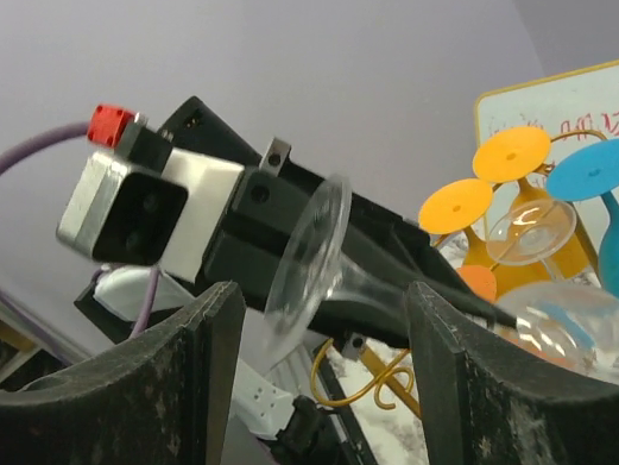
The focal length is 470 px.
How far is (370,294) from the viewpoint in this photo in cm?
18.0

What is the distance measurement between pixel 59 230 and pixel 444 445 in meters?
0.165

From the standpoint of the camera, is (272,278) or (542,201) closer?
(272,278)

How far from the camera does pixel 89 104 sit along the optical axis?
0.752 meters

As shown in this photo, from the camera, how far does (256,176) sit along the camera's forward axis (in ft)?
0.642

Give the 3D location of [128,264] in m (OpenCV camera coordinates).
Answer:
(-0.075, 0.013, 0.200)

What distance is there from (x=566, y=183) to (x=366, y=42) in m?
0.558

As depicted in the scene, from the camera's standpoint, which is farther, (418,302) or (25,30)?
(25,30)

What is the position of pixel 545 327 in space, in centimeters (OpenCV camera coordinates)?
(8.8, 3.5, 16.7)

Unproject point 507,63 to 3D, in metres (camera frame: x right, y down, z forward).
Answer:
(0.396, -0.337, 0.897)

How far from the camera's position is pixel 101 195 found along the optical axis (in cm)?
18.5

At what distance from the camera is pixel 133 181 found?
0.186 metres

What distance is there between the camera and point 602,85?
2.037 ft

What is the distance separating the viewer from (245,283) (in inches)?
7.89

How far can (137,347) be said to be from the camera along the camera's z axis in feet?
0.301

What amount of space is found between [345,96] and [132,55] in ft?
1.174

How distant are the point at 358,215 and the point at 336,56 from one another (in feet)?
2.201

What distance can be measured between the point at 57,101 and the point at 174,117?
585 mm

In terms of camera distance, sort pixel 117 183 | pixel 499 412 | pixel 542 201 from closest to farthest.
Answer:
1. pixel 499 412
2. pixel 117 183
3. pixel 542 201

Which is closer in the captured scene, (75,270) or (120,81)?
(120,81)

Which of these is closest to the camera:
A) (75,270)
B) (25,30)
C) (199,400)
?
(199,400)

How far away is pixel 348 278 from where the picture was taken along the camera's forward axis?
0.181 metres

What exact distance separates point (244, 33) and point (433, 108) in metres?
0.379
